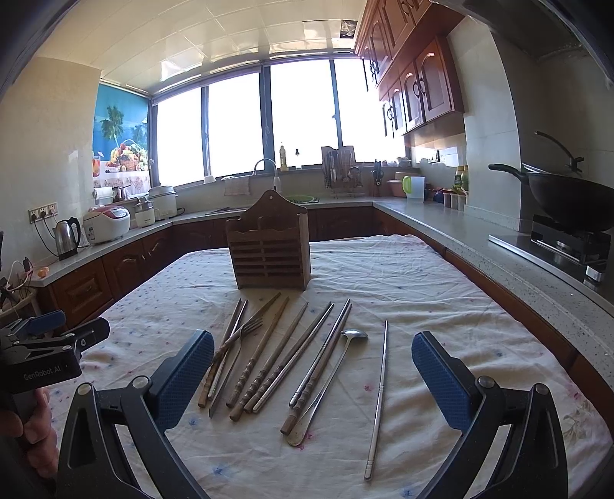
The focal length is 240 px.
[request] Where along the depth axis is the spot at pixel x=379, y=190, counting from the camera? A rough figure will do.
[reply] About 68 inches from the camera.
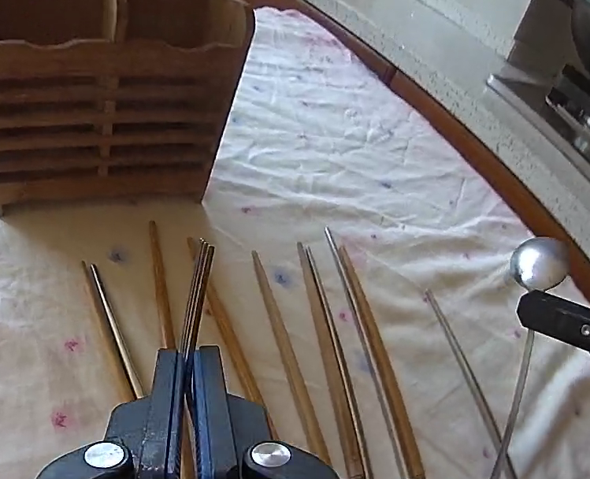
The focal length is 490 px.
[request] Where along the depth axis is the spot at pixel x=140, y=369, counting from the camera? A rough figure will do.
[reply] About 9 inches from the camera.
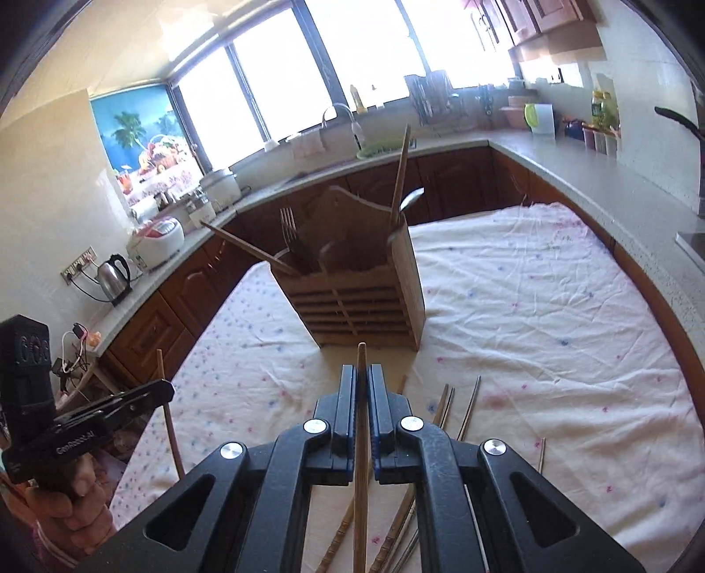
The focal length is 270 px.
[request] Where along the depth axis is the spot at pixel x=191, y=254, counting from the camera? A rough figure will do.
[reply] About 45 inches from the camera.
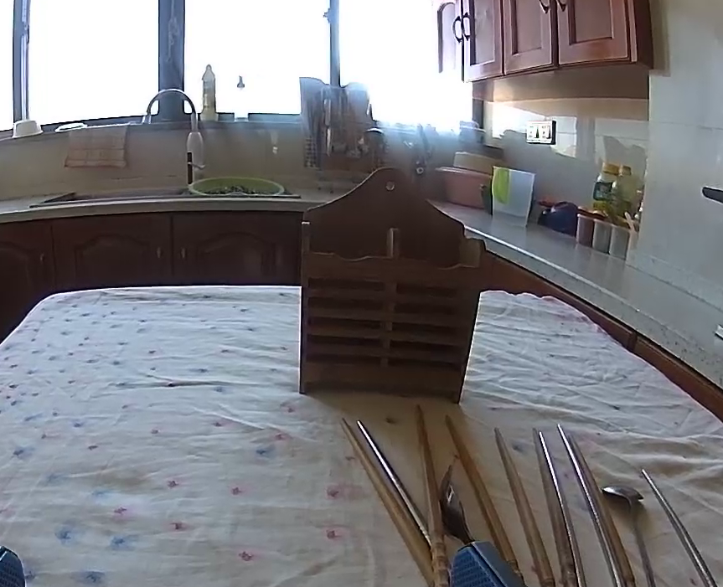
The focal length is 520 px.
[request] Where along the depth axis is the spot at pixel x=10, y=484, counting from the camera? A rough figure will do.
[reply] About 10 inches from the camera.
